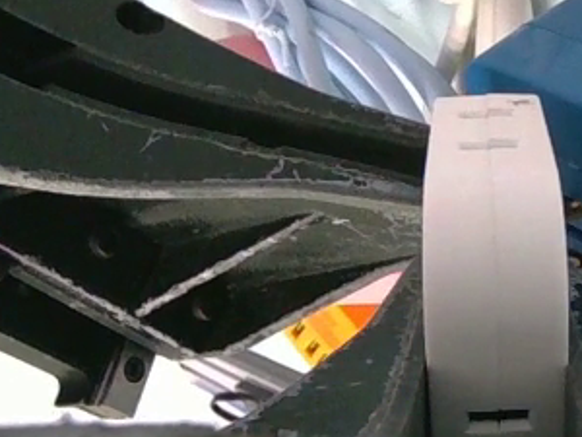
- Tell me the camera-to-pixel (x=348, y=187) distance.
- 165 mm
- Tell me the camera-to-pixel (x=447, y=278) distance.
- 104 mm
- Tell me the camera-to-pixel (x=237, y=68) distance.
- 178 mm
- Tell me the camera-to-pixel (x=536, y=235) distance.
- 102 mm
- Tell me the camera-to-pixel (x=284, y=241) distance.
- 182 mm
